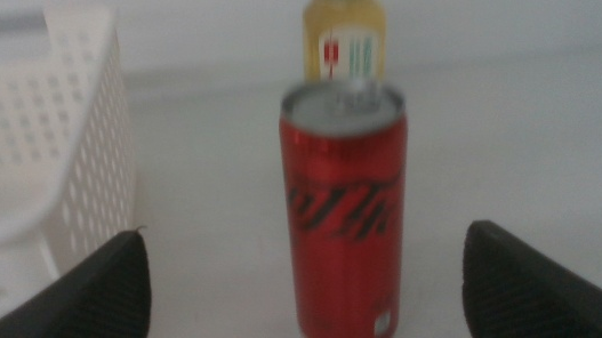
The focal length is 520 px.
In this image, how far are the gripper's fingertips from the dustbin? Reply in plain English.
38.0 centimeters away.
What is the Euclidean distance from the gripper fingertips to the tea bottle? Reply in plain English.
The gap is 27.4 centimeters.
Tell me whether the can is left or right of the end effector. Reply in plain English.
Right, no doubt.
